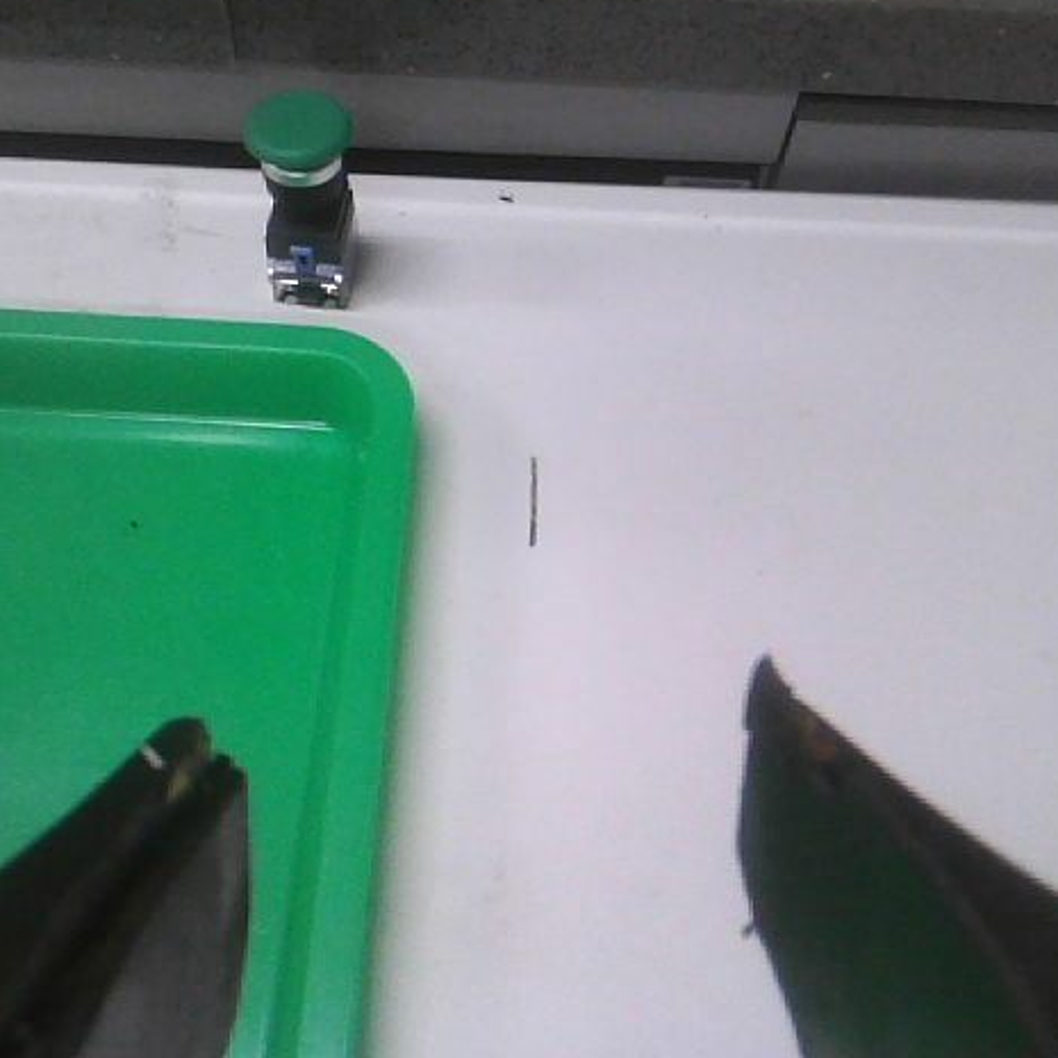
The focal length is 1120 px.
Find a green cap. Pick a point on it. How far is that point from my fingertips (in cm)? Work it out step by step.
Where the fingertips would meet: pixel (493, 793), depth ≈ 11.7 cm
Green cap: pixel (296, 130), depth ≈ 38.8 cm
Ahead = object depth - fingertip depth = 38.8 - 11.7 = 27.1 cm
Right of the fingertips ≈ -6.1 cm
Down from the fingertips ≈ -15.4 cm
Total distance = √(ahead² + right² + down²) = √(27.1² + (-6.1)² + (-15.4)²) = 31.8 cm
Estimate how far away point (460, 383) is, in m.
0.422
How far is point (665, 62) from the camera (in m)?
0.428
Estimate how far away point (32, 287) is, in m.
0.444
